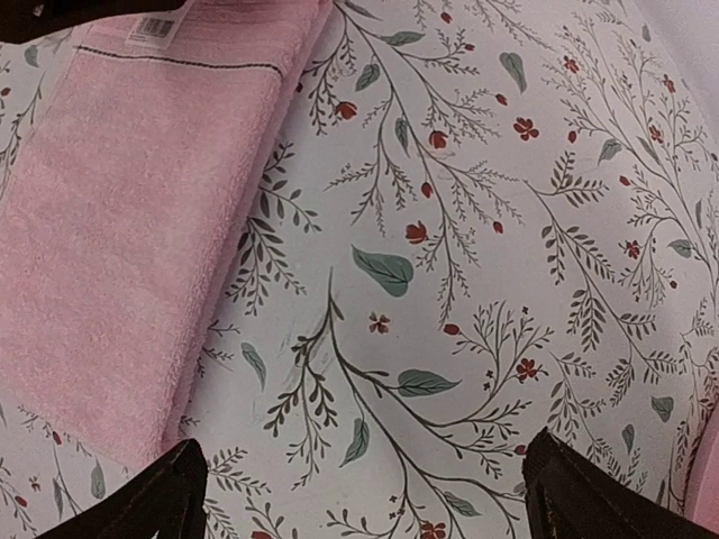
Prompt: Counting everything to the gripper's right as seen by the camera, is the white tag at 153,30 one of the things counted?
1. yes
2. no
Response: 2

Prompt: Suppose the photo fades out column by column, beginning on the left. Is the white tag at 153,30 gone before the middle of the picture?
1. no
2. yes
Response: 2

